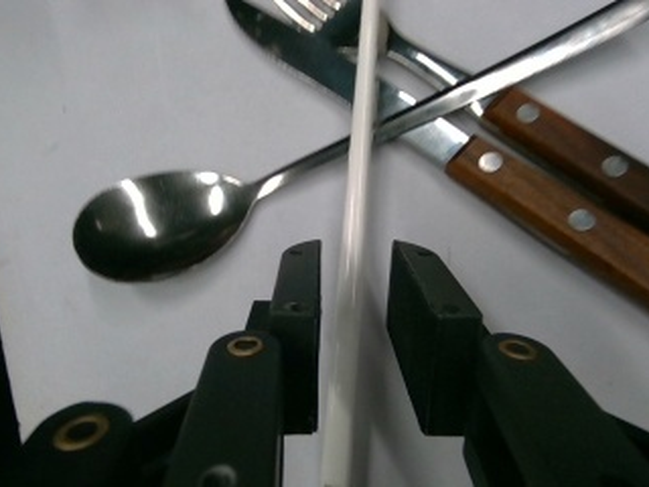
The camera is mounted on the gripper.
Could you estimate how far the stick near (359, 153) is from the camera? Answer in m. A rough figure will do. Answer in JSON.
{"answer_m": 0.13}
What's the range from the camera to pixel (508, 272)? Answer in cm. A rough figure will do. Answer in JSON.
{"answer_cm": 12}
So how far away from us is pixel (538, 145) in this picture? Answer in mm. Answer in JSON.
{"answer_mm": 124}
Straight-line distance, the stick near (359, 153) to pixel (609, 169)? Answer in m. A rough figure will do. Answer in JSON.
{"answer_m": 0.07}
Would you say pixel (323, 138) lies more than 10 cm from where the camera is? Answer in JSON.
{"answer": true}
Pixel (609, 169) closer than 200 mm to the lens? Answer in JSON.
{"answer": true}
